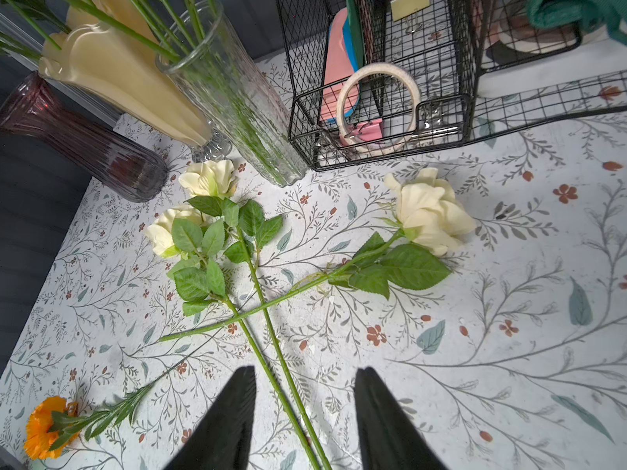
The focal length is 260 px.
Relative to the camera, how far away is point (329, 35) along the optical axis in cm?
44.2

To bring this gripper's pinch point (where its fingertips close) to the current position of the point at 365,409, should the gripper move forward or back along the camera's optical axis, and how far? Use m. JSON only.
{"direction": "back", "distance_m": 0.021}

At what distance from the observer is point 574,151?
0.25 metres

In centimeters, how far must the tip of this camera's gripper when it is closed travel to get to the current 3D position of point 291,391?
19.5

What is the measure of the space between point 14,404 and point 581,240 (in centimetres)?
85.7

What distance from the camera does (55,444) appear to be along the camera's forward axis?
1.147 feet

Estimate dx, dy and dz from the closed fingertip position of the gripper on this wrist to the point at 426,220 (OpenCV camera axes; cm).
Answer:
(10.2, -6.1, 14.0)

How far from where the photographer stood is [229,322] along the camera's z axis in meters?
0.33

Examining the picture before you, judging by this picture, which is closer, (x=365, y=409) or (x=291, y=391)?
(x=365, y=409)

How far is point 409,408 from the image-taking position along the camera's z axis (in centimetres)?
23.6

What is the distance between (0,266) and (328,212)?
0.75m

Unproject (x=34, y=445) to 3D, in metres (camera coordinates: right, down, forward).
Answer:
(-0.369, 0.260, 0.343)

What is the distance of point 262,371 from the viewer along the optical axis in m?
0.30

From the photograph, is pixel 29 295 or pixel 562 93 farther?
pixel 29 295

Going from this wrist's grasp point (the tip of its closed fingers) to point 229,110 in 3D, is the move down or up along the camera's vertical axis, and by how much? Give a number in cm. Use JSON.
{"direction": "up", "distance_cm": 16.5}

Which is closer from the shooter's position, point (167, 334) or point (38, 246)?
point (167, 334)

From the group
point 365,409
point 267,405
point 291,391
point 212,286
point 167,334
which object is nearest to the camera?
point 365,409

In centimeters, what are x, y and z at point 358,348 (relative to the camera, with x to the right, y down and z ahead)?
(4.4, 10.7, 26.9)

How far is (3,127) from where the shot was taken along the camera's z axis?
1.108 ft

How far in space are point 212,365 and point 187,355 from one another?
1.77 inches

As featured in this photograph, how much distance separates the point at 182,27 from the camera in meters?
0.23

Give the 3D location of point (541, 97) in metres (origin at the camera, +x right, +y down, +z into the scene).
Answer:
(0.235, -0.133, 0.276)

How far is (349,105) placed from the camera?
0.35 meters

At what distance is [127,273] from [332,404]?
16.33 inches

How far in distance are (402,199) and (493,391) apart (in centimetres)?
16.5

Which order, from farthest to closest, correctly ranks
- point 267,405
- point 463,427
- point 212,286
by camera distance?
point 212,286, point 267,405, point 463,427

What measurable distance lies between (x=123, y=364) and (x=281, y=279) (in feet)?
0.93
